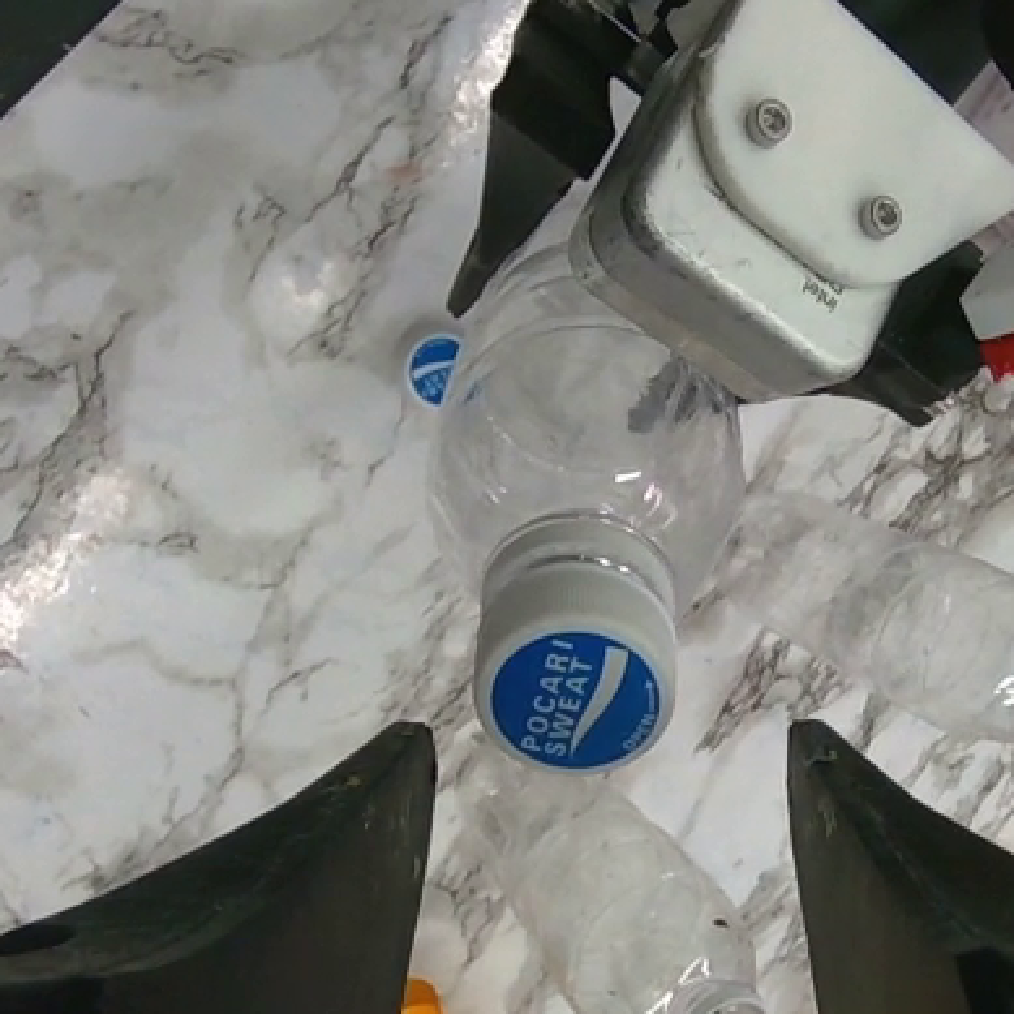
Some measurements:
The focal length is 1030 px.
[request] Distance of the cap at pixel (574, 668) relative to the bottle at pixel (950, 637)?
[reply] approx. 24.8 centimeters
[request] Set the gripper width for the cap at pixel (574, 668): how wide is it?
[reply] approx. 2.8 centimeters
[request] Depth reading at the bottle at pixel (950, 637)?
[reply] approx. 36.2 centimeters
